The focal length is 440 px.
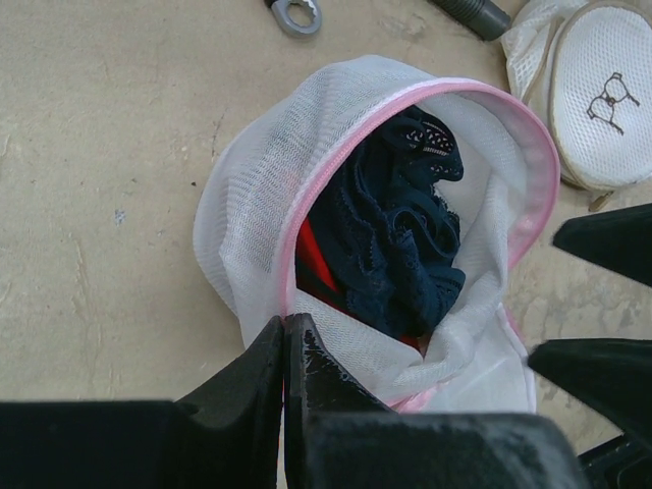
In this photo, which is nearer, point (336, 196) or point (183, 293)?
point (336, 196)

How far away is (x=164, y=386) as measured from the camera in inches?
9.05

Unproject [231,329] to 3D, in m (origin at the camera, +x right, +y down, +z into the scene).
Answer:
(-0.054, 0.049, 0.249)

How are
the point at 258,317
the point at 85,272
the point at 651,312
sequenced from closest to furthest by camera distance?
the point at 258,317 → the point at 85,272 → the point at 651,312

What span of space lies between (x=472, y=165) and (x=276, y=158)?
0.385 ft

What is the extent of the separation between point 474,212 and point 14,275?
235 millimetres

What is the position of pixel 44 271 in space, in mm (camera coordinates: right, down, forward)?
(-140, 13, 212)

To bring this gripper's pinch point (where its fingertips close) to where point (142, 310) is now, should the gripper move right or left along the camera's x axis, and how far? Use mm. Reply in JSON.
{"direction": "left", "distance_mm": 87}

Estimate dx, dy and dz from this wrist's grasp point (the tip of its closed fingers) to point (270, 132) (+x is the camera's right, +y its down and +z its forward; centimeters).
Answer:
(-1.0, -7.0, 2.5)

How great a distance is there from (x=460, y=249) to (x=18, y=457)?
22.3 cm

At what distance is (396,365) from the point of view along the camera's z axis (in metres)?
0.192

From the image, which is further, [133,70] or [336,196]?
[133,70]

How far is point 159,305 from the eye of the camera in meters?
0.234

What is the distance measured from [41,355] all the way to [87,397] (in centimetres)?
3.0

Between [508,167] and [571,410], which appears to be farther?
[571,410]

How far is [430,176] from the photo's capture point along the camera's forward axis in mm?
217

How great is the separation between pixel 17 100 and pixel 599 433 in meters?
0.480

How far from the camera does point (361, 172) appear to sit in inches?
7.49

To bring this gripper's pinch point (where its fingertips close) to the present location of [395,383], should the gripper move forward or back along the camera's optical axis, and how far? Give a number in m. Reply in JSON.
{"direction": "forward", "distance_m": 0.045}

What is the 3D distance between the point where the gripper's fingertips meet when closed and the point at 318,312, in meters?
0.020

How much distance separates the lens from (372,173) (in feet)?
0.654

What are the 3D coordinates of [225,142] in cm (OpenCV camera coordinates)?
(-6.0, -6.1, 26.2)

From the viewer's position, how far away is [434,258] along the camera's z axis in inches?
8.39

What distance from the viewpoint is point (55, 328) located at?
0.211 meters

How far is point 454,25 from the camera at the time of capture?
0.361 metres

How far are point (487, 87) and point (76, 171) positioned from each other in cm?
20.1

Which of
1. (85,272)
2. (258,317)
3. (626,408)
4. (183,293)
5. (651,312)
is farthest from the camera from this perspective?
(651,312)
